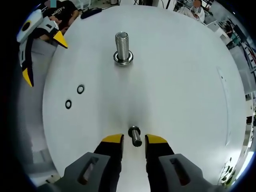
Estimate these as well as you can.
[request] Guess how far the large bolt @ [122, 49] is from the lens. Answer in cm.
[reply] 11.5
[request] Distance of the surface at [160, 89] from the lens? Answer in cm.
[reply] 14.9
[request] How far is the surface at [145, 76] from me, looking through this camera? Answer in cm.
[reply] 15.3
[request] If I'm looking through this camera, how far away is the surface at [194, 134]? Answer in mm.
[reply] 132
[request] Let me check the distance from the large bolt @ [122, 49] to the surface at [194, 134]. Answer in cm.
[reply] 21.5
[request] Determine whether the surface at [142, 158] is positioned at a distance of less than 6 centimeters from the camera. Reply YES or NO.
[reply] NO
